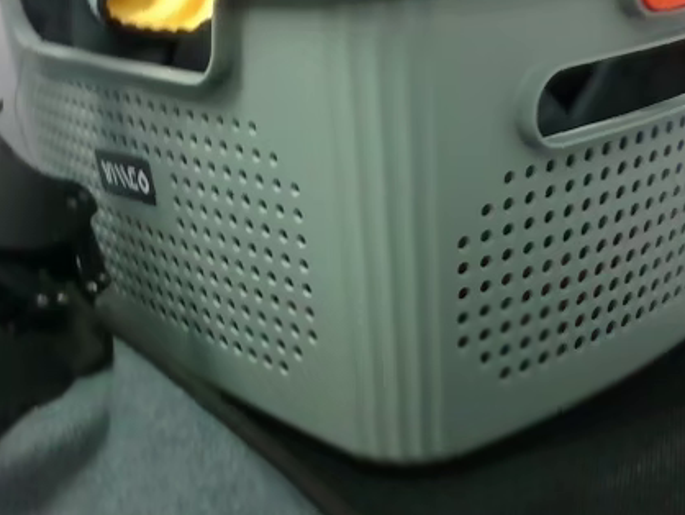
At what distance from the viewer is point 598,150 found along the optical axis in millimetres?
375

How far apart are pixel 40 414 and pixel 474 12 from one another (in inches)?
10.51

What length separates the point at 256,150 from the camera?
369 millimetres

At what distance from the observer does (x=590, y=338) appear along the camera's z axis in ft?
1.37

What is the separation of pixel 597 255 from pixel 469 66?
112 mm

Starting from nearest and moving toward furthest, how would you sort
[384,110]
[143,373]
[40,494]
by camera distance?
[384,110], [40,494], [143,373]

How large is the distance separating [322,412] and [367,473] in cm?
3.0

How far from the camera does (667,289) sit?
441mm

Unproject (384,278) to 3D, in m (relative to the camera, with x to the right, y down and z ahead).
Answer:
(0.015, 0.007, 0.352)

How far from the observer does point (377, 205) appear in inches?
13.41

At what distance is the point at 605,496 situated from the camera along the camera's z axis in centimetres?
36.8

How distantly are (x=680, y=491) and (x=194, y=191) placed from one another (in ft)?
0.73

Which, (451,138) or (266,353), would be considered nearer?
(451,138)

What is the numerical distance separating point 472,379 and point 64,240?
0.585 ft

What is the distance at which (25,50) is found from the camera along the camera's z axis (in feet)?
1.66

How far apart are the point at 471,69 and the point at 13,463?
245 millimetres

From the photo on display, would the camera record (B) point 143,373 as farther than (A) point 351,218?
Yes

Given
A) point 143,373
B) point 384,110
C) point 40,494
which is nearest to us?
point 384,110

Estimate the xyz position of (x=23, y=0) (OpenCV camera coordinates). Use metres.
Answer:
(-0.159, -0.128, 0.505)

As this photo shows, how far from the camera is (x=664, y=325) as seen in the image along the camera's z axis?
0.45m

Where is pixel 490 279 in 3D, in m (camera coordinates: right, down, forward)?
(0.055, 0.008, 0.365)

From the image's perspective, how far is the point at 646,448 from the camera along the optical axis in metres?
0.40

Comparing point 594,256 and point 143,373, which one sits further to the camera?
point 143,373
